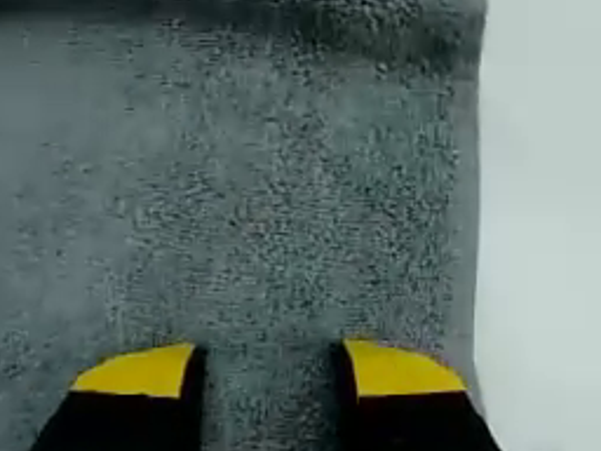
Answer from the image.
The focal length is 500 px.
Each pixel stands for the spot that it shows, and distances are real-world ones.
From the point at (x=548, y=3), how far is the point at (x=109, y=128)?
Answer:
It's about 0.176 m.
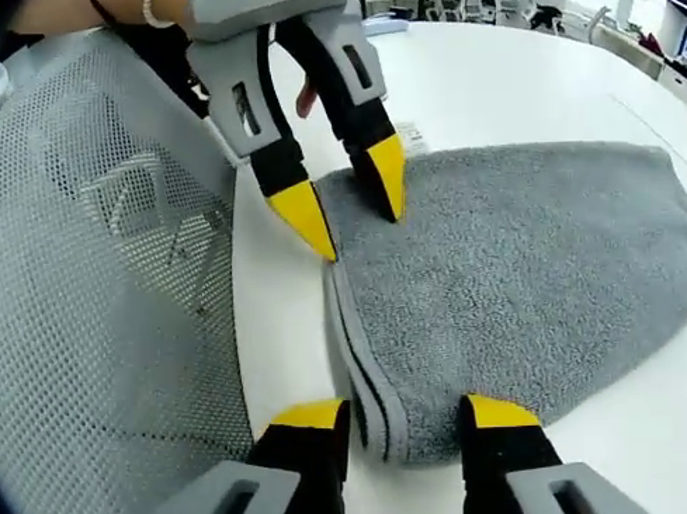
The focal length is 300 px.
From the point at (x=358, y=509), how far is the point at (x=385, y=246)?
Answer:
It's about 0.136 m.
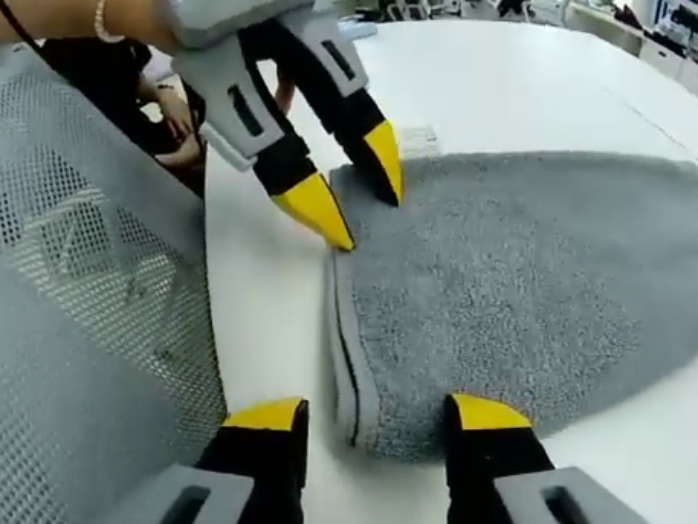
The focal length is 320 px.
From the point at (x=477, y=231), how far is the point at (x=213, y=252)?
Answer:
It's about 0.165 m.
